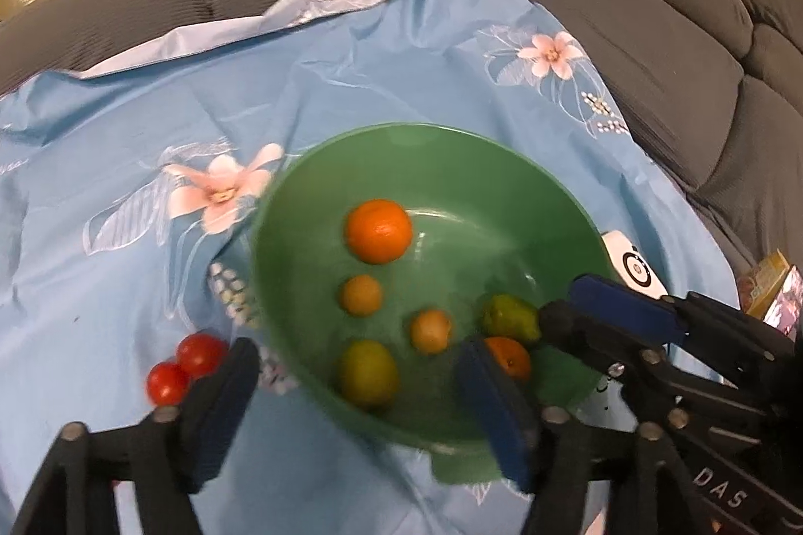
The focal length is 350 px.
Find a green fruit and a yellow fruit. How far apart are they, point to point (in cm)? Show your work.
Green fruit: pixel (511, 317), depth ≈ 20.2 cm
Yellow fruit: pixel (368, 371), depth ≈ 17.6 cm
Difference in the image plane ≈ 9.2 cm
Depth difference = 20.2 − 17.6 = 2.6 cm
Distance = √(difference in the image plane² + depth difference²) = √(9.2² + 2.6²) = 9.6 cm
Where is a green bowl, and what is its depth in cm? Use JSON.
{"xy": [495, 224], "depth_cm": 26.0}
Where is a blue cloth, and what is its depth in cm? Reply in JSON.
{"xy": [63, 273], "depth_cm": 20.1}
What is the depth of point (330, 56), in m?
0.401
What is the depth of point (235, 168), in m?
0.287
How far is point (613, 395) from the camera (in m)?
0.193
